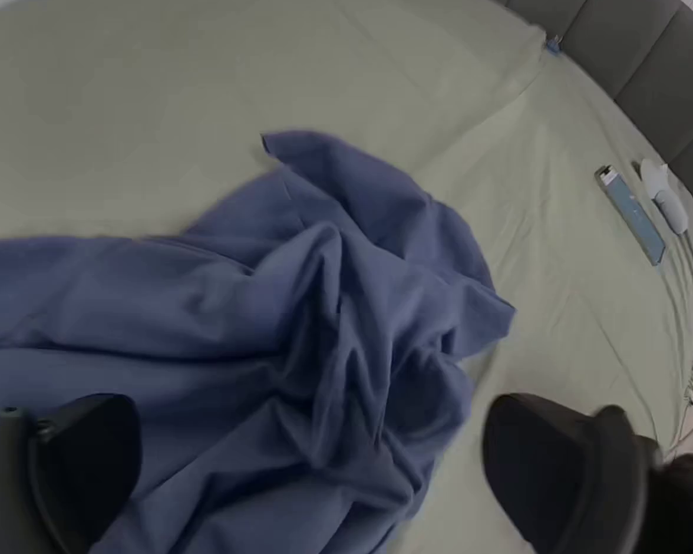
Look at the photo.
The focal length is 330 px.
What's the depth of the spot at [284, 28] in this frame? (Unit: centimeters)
Maybe 30.0 centimeters.
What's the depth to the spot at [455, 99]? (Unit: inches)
Its depth is about 12.1 inches.
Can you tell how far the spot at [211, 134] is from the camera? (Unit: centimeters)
About 21.0 centimeters from the camera.
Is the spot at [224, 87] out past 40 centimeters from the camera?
no
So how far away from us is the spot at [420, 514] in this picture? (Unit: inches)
That's 5.8 inches.
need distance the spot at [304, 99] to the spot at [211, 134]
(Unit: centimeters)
That's roughly 8.7 centimeters.
